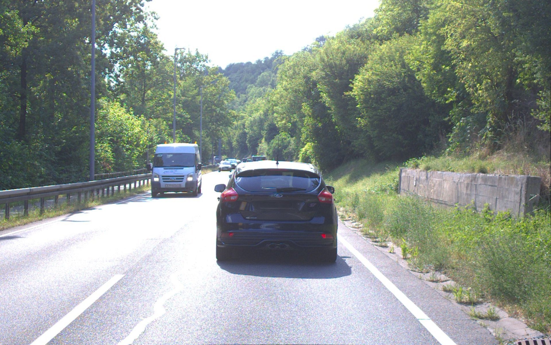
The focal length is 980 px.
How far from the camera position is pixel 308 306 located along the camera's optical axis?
399 inches

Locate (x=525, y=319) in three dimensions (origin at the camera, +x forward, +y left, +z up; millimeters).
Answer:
(9262, -2374, -1407)

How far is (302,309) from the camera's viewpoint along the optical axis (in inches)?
388

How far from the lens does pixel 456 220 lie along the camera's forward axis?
19906 millimetres

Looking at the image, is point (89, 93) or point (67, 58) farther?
point (89, 93)

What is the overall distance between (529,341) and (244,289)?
3.76 metres

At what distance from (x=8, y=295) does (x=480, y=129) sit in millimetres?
23099

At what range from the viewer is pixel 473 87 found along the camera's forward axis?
3273 centimetres

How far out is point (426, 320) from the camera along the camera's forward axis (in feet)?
30.3

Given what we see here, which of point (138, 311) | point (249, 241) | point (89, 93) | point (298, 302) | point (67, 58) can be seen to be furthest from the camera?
point (89, 93)

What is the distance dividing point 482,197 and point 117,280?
10.5 metres

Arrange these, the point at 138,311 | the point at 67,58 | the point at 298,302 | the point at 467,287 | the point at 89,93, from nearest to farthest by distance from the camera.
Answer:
1. the point at 138,311
2. the point at 298,302
3. the point at 467,287
4. the point at 67,58
5. the point at 89,93

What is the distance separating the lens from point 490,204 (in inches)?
763

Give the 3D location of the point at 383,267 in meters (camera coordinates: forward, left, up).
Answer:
(13.83, -1.55, -1.37)

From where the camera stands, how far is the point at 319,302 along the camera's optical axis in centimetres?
1035

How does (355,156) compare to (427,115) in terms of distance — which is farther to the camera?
(355,156)

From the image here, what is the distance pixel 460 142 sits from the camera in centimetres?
3403

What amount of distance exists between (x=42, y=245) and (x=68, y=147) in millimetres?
29018

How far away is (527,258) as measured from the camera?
1150 centimetres

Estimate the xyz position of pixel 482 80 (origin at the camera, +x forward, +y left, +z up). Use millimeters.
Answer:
(28402, -6039, 2538)

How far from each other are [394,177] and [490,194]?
18.6 metres

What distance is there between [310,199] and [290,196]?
0.97 ft
